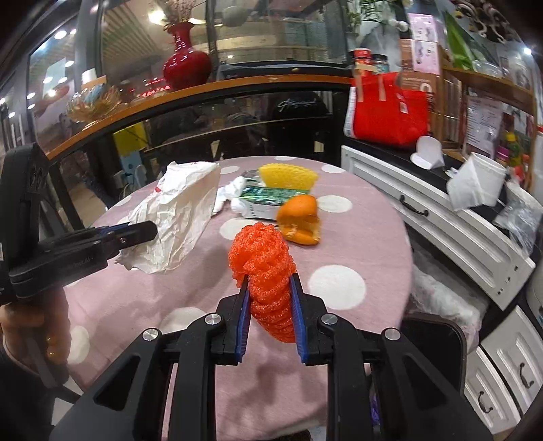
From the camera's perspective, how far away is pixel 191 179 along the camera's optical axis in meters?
0.175

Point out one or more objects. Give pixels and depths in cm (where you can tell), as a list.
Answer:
- orange foam net [265,265]
- red vase [186,64]: 62.1 cm
- red bag [390,108]: 49.7 cm
- yellow foam net [288,176]
- orange peel [300,221]: 28.2 cm
- white drawer cabinet [441,217]: 40.1 cm

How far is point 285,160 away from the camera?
64.9cm

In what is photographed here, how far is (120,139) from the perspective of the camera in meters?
0.965

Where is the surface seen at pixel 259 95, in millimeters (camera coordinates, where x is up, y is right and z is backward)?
(887, -87, -1192)

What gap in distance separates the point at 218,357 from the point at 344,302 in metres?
0.185

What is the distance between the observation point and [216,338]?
0.071 meters

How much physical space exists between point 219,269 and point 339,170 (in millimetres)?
425

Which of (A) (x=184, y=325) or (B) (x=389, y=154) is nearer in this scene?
(A) (x=184, y=325)

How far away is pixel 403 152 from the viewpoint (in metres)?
0.539

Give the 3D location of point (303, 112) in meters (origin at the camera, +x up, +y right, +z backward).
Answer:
(0.766, 0.204, -1.216)

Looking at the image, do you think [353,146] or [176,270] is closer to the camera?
[176,270]

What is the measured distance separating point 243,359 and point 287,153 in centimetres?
140.4

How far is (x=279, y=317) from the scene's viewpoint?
4.30 inches

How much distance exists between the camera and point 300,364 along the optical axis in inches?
6.39

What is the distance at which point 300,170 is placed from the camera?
1.122ft

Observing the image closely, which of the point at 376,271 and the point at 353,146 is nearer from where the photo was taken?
the point at 376,271

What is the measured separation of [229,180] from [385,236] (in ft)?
1.372
